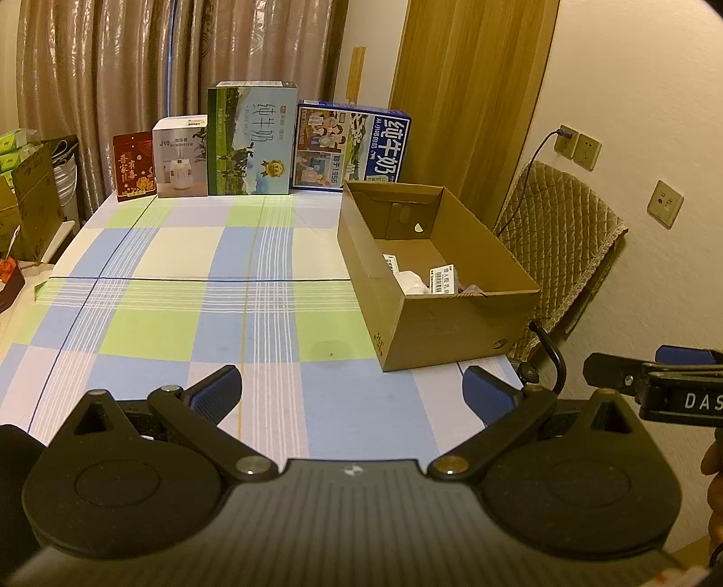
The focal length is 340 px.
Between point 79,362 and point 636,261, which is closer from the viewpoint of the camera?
point 79,362

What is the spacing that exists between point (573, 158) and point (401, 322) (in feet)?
2.719

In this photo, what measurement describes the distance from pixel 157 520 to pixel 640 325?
94.0 centimetres

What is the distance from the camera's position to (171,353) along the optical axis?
1.325ft

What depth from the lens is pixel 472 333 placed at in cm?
42.8

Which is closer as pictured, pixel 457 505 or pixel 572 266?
pixel 457 505

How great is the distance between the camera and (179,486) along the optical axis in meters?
0.049

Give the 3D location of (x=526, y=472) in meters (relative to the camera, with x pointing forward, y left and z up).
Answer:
(0.053, -0.034, -0.036)

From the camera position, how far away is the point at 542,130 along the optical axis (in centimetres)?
88.7

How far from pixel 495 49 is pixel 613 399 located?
105.4cm

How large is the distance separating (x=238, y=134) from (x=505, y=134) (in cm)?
81.3

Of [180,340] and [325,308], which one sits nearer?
[180,340]

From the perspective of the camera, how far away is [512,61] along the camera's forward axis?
778mm

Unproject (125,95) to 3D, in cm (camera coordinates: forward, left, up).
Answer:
(118.1, 111.8, 94.6)

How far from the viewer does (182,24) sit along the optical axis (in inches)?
40.60

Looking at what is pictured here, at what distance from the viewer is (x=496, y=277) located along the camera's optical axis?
51.1 cm

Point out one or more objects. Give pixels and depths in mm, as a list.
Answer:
- checked tablecloth [180, 253]: 575 mm

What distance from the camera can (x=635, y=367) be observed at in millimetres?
142
